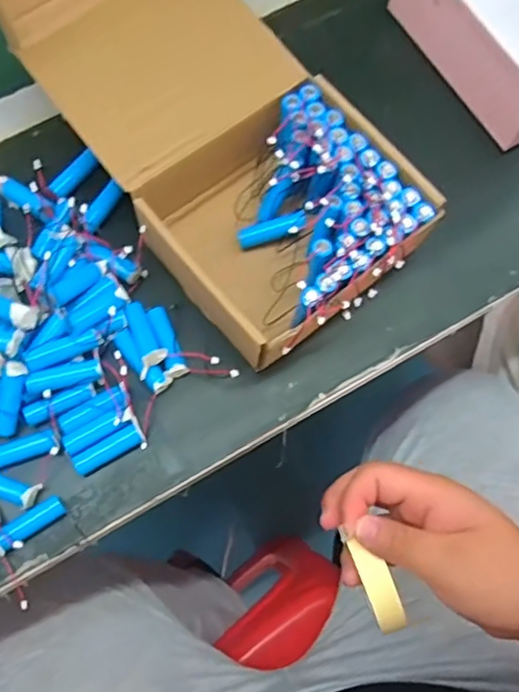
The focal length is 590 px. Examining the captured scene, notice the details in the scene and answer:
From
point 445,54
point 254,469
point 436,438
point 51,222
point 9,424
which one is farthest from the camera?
point 254,469

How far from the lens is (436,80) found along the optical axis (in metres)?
0.532

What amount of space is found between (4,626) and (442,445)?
1.395 ft

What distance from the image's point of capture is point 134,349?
1.343ft

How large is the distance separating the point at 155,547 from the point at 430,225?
799 mm

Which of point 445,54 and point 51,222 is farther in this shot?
point 445,54

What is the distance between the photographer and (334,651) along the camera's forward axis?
498 millimetres

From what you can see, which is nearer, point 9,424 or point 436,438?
point 9,424

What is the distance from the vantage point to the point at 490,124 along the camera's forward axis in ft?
1.660

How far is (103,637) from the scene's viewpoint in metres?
0.490

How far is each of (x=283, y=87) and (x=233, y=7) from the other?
75 mm

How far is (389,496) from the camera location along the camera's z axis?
352 mm

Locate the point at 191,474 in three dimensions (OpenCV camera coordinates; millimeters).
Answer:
(-47, 89, 396)

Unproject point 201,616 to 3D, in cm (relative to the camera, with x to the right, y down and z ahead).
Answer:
(-7.4, 34.8, 72.0)

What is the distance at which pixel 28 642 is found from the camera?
47.1 centimetres

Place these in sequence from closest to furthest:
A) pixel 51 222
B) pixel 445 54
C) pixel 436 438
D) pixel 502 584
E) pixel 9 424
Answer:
pixel 502 584 < pixel 9 424 < pixel 51 222 < pixel 445 54 < pixel 436 438

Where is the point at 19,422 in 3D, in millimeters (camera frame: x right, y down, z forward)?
(-162, 52, 387)

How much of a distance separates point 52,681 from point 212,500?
57.6 cm

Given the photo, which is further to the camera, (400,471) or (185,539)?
(185,539)

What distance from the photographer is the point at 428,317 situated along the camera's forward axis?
1.499 feet

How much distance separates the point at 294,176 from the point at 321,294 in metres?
0.086

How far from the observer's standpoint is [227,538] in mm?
1034

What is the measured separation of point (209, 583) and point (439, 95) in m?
0.649
